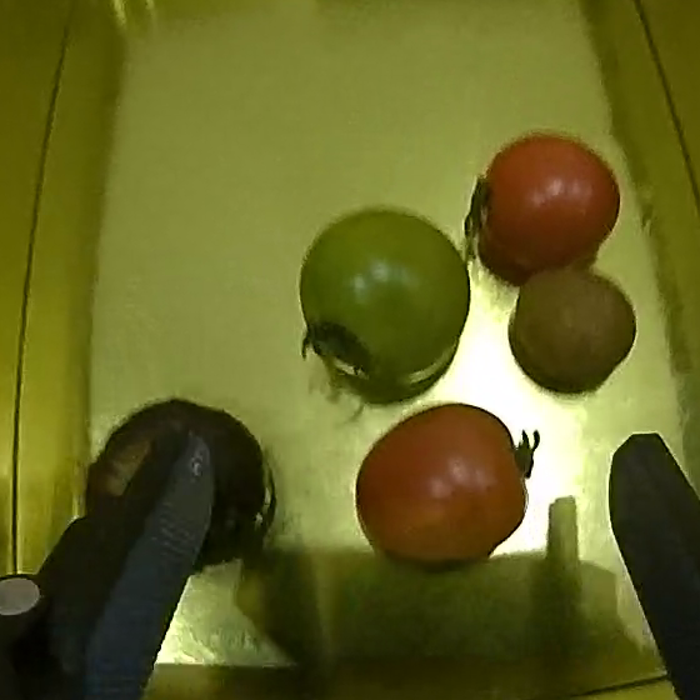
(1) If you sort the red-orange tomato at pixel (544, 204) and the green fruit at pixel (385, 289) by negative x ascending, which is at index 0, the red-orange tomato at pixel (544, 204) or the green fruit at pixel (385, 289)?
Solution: The red-orange tomato
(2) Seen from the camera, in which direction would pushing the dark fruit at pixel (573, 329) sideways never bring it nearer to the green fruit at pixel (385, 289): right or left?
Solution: Right
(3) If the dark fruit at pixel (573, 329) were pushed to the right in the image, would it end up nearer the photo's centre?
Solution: No
